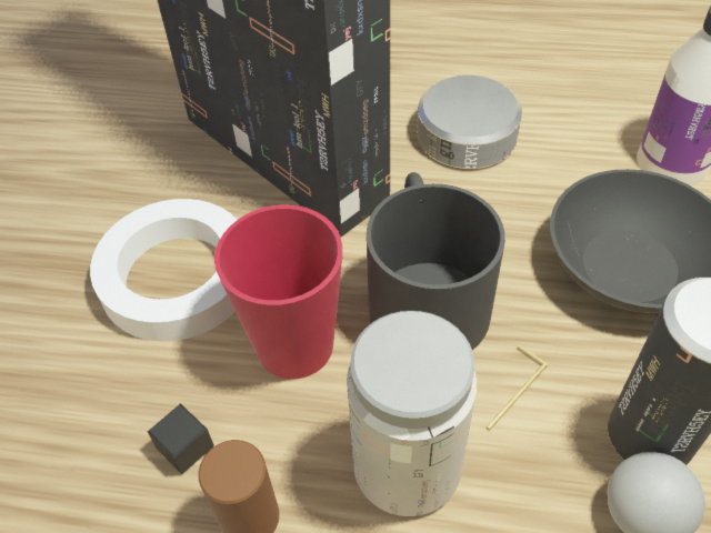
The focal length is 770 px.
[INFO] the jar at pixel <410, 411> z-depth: 0.359 m
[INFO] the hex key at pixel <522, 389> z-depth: 0.504 m
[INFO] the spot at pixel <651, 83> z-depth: 0.693 m
